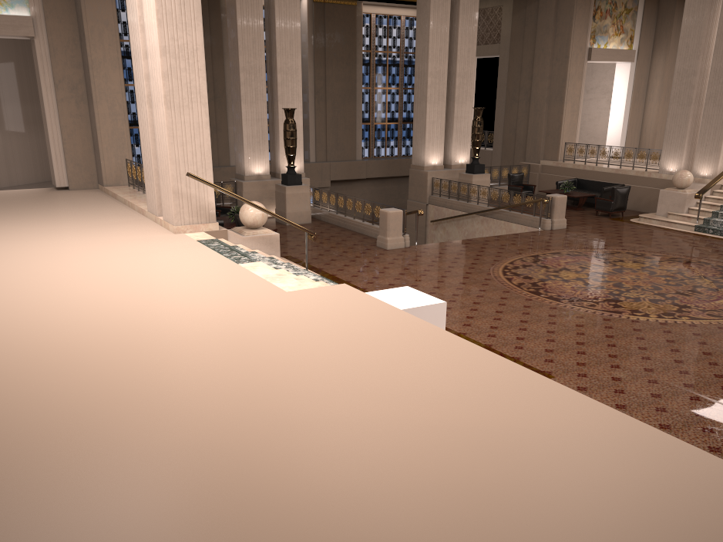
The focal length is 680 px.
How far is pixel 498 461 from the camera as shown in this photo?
4084mm

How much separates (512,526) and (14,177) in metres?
22.6

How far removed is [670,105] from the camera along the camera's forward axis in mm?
19078

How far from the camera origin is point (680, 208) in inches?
700

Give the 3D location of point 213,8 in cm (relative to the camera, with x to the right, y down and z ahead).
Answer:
(-493, -862, 2374)

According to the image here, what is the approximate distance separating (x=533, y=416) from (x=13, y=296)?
589cm

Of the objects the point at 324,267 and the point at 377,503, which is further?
the point at 324,267

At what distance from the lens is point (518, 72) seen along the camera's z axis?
2424cm

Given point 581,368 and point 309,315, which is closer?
point 309,315

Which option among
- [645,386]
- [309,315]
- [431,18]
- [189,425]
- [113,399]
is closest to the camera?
[189,425]

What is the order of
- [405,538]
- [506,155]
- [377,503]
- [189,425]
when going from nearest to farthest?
[405,538], [377,503], [189,425], [506,155]

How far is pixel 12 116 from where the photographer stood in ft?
71.8

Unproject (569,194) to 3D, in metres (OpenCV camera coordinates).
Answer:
(6.04, -2.18, 20.08)

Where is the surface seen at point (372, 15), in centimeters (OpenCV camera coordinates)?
(43, -970, 2741)

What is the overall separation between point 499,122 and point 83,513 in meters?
23.7

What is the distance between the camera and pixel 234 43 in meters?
17.8

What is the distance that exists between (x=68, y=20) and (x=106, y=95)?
177 cm

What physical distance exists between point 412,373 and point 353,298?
2.22 m

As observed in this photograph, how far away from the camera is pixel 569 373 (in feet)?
26.2

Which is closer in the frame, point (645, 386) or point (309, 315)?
point (309, 315)

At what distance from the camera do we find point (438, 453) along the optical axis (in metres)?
4.17

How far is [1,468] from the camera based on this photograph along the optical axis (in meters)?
3.97

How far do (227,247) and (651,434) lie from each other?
23.1 ft
